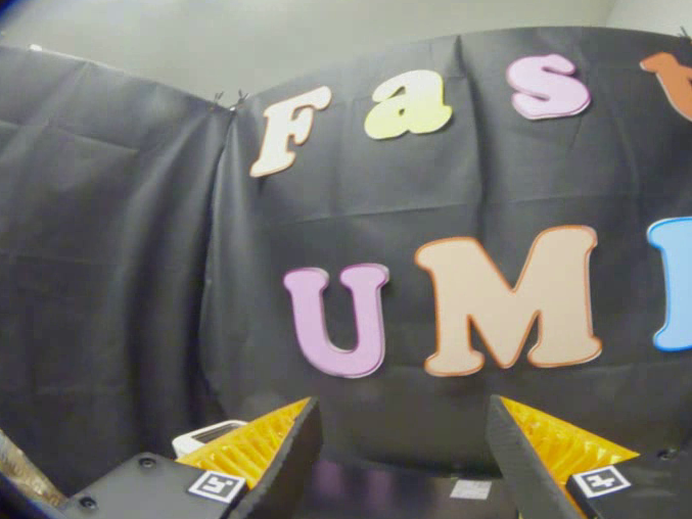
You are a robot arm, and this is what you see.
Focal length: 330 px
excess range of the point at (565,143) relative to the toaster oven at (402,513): 13 centimetres
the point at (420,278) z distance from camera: 67 centimetres
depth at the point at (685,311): 38 centimetres
